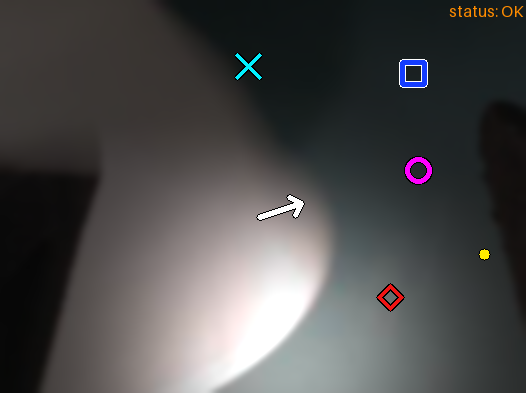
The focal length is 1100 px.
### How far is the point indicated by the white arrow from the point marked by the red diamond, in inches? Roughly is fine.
1

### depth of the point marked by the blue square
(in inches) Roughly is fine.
8

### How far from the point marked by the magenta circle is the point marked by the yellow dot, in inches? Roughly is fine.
1

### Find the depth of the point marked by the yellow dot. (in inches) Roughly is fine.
9

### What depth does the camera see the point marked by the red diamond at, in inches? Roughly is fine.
9

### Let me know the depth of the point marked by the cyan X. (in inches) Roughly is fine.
8

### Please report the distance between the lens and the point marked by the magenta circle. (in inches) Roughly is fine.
8

